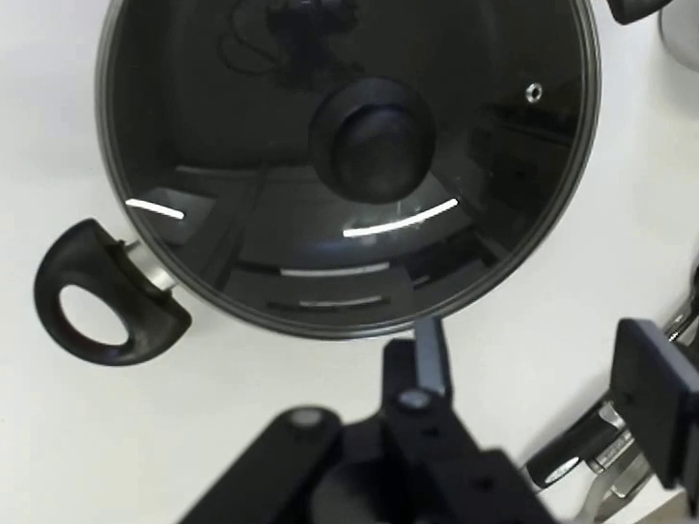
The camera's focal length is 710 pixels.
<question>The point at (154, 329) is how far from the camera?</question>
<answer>~38.4 centimeters</answer>
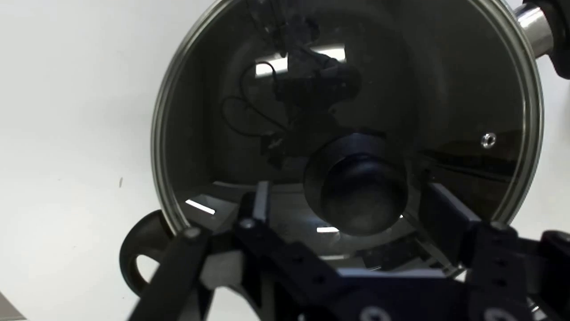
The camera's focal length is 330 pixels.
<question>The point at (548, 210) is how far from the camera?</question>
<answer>~35.7 centimeters</answer>
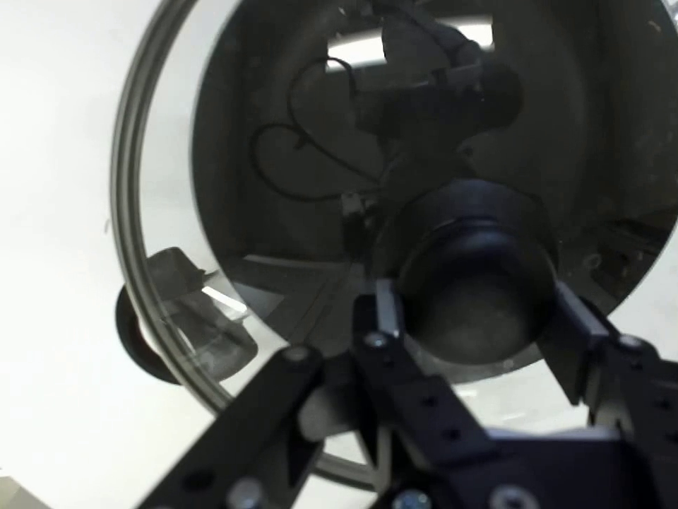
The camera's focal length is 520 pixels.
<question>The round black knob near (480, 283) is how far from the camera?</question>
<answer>~14.8 centimeters</answer>
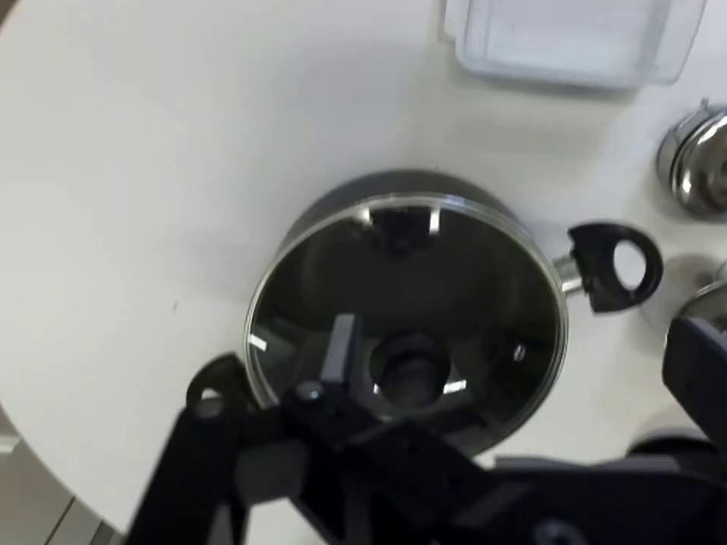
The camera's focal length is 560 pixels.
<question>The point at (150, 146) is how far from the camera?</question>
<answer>~48.5 centimeters</answer>
